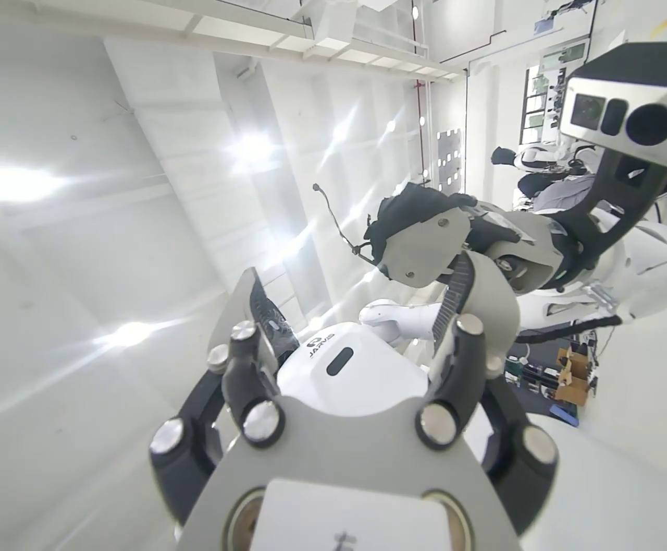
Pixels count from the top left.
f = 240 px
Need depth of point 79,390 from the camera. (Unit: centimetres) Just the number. 315.2
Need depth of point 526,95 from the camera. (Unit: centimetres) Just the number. 579.8
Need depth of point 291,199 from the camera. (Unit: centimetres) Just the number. 510.8
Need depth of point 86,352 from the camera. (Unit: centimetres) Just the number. 331.1
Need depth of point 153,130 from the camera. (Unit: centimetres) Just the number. 366.4
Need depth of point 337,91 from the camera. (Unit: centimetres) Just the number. 531.4
